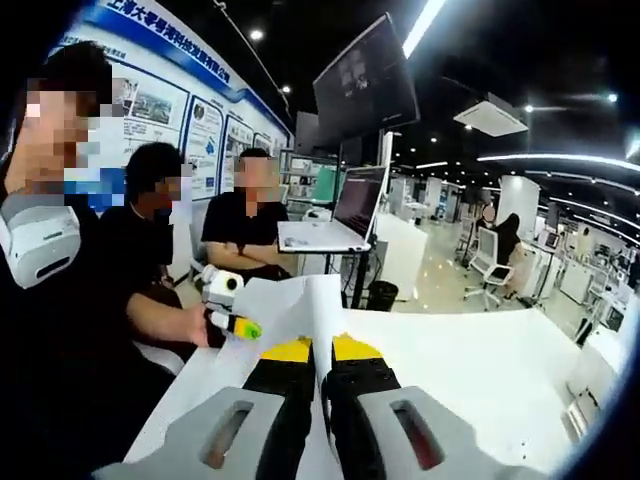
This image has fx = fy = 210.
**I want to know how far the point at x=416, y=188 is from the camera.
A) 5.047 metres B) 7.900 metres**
A) 5.047 metres

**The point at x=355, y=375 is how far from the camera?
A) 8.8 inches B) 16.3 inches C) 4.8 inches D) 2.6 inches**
D) 2.6 inches

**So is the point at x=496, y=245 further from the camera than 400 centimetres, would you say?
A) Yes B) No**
B) No

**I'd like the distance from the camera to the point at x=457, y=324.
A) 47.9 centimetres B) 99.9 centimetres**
A) 47.9 centimetres

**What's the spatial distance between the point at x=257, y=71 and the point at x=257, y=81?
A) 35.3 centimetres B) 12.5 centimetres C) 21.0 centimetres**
C) 21.0 centimetres

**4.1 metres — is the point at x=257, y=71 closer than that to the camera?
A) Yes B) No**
A) Yes

